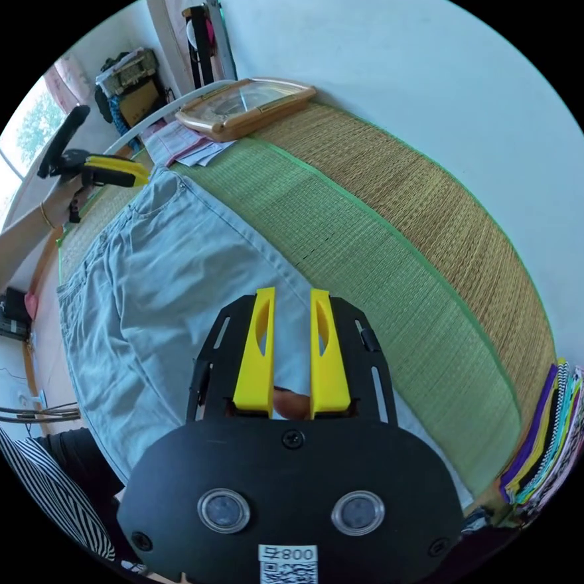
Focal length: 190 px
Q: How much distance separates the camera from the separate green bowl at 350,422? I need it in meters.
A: I can't answer that: there isn't a separate green bowl in the photo.
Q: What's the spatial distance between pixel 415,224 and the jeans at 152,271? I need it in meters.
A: 0.575 m
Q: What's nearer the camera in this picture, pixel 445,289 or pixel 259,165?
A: pixel 445,289
